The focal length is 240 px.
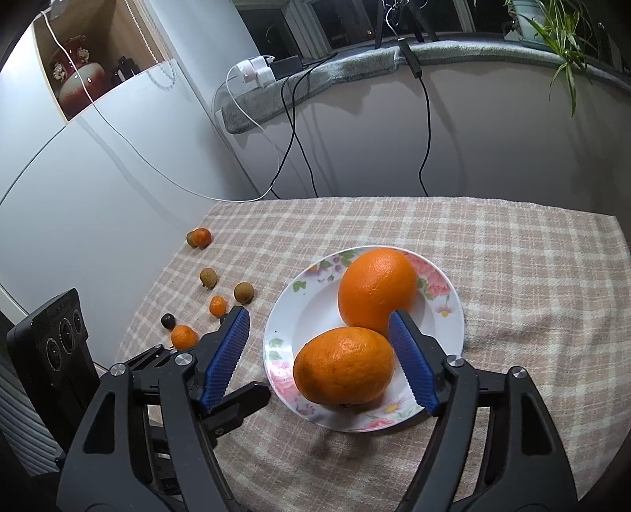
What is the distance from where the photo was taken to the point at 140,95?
1.113ft

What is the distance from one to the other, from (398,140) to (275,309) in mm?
366

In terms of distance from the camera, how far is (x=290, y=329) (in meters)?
0.228

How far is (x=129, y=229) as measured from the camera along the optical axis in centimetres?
38.4

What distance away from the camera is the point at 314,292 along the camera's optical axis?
0.820 ft

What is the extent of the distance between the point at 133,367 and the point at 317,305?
0.618ft

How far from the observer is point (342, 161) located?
49.6 centimetres

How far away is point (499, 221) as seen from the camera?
235mm

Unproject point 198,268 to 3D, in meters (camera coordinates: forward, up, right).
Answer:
(0.404, -0.034, -0.217)

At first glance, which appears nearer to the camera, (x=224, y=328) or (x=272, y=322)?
(x=224, y=328)

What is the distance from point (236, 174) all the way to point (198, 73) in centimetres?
30.9

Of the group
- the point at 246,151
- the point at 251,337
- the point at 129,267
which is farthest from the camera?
the point at 246,151

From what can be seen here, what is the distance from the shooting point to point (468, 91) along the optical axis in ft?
0.878

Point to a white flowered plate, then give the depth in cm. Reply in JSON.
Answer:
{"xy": [312, 315], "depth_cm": 24.1}

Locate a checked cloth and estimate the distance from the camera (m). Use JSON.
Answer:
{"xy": [513, 256], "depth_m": 0.200}

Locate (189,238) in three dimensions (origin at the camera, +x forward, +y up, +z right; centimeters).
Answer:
(44.5, 2.2, -26.0)

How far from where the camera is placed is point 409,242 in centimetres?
27.2

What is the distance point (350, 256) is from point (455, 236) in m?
0.128

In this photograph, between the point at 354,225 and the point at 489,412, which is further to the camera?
the point at 354,225
